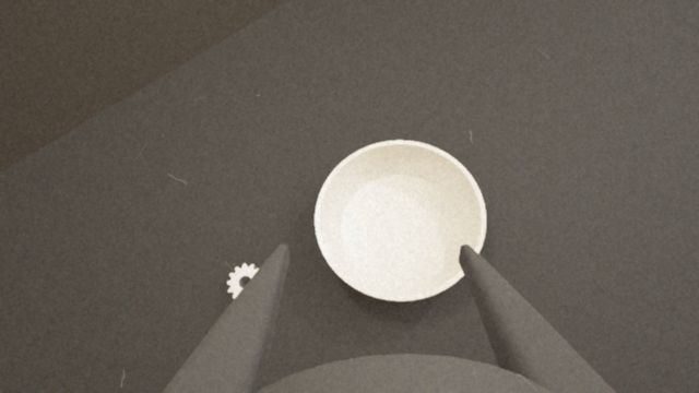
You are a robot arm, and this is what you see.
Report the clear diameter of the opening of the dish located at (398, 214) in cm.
9.5 centimeters.
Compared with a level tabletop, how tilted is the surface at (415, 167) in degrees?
57°.
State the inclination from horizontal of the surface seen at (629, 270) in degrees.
0°.
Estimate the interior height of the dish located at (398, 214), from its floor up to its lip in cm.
2.5 centimeters.
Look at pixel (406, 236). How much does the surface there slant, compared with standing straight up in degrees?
90°.
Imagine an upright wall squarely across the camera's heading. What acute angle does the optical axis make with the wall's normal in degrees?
67°.
